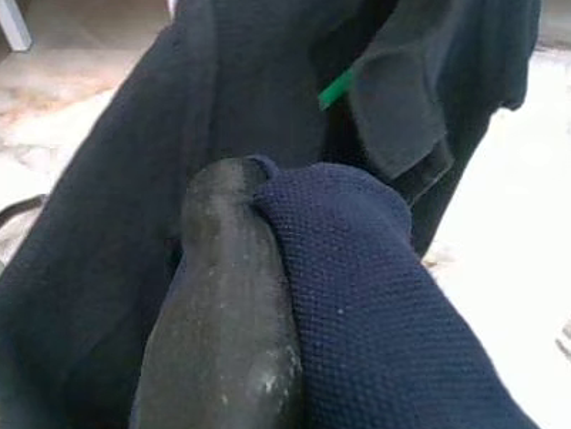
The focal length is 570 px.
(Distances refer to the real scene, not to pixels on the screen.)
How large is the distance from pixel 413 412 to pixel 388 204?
0.031 metres

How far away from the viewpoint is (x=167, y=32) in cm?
10.5

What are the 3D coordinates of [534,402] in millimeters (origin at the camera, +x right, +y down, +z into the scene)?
(326, 246, 812)

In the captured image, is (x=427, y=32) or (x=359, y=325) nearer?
(x=359, y=325)

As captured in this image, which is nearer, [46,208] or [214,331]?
[214,331]

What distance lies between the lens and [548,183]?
1.037m

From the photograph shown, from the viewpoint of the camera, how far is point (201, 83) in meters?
0.106

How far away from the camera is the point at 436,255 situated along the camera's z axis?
95.5 centimetres

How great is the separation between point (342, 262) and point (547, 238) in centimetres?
99.4

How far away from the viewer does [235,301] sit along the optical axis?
0.061 metres

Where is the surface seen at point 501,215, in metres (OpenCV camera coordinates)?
(0.357, 0.001, 0.997)

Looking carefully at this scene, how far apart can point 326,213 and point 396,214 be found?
0.017 m

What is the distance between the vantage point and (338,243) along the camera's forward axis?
67 millimetres

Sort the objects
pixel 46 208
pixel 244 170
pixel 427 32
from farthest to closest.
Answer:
1. pixel 427 32
2. pixel 46 208
3. pixel 244 170

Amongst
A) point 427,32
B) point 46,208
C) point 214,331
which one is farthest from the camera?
point 427,32

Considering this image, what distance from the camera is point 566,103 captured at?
3.781ft

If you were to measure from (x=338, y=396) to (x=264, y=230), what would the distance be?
2.2cm

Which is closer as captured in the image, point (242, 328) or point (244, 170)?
point (242, 328)

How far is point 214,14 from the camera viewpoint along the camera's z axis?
10.3 cm

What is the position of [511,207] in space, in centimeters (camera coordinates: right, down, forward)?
(37.7, -1.4, 100.7)

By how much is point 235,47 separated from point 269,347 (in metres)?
0.067

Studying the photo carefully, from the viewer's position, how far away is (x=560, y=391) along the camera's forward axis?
2.700 ft
